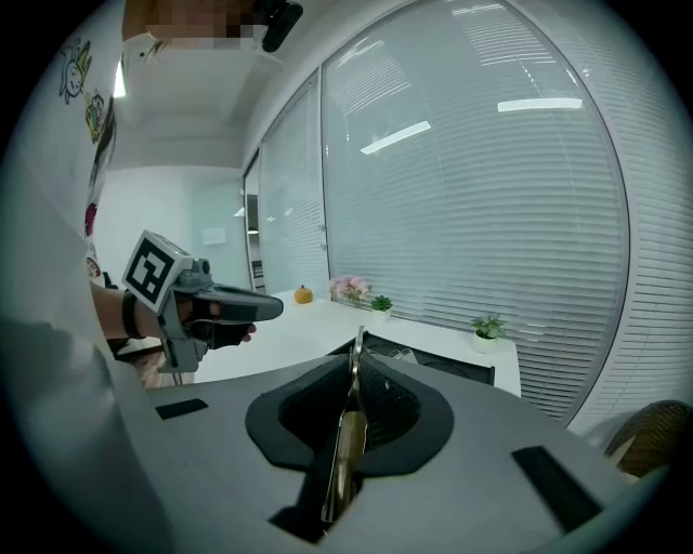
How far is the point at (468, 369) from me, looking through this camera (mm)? 193 millimetres
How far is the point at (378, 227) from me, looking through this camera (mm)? 587 millimetres
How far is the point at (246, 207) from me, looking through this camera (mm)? 2301 millimetres
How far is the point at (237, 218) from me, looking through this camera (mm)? 2235 millimetres
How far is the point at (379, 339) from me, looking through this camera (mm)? 314 millimetres
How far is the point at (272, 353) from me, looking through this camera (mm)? 395 millimetres
